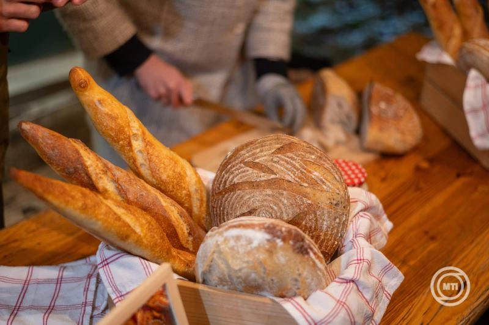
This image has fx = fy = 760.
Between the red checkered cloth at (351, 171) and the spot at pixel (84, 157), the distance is 0.5 m.
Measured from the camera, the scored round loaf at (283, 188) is 1.2 m away.
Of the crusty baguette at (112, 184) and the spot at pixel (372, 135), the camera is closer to the crusty baguette at (112, 184).
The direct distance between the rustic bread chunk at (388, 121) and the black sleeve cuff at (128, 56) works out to 0.6 m.
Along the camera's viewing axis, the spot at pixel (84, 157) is 1.1 m out.
